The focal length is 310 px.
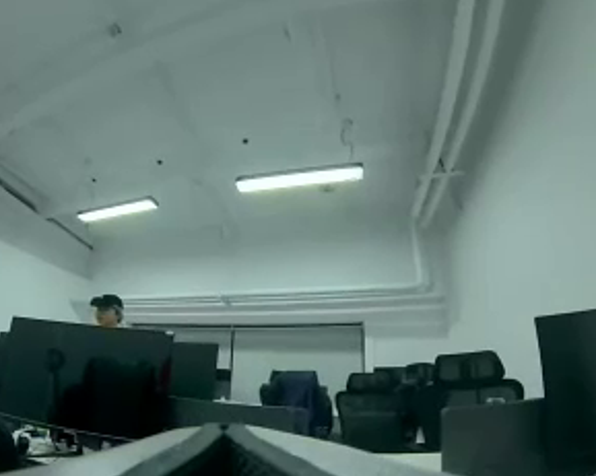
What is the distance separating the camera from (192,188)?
3.823 m

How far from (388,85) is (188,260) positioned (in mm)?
3459

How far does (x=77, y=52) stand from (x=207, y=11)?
115.7 centimetres

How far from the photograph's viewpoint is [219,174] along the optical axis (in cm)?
361.3

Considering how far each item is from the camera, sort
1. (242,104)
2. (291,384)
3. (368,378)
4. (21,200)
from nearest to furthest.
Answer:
(291,384), (368,378), (242,104), (21,200)

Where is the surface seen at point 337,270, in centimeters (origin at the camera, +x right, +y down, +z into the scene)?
(50.9, 41.7, 404.0)

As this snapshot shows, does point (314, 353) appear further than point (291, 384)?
Yes

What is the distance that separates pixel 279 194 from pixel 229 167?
2.470 feet

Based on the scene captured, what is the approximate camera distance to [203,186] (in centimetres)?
381.0

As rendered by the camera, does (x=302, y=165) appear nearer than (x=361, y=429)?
No

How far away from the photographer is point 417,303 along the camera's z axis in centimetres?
372.4

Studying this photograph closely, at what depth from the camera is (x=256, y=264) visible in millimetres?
4248

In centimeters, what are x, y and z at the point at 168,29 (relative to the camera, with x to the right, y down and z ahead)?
(-88.4, -159.7, 199.4)

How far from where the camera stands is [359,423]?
7.286 ft

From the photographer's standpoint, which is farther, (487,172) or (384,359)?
(384,359)

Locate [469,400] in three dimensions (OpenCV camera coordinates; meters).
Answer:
(0.873, 0.759, 1.369)

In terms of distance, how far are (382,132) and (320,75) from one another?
961mm

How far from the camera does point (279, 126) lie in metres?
3.051

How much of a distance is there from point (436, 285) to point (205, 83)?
3305 millimetres

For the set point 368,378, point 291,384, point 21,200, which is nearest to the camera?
point 291,384

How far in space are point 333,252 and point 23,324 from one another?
3.634 meters

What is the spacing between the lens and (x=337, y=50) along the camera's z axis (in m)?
2.350

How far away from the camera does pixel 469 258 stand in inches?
117.78
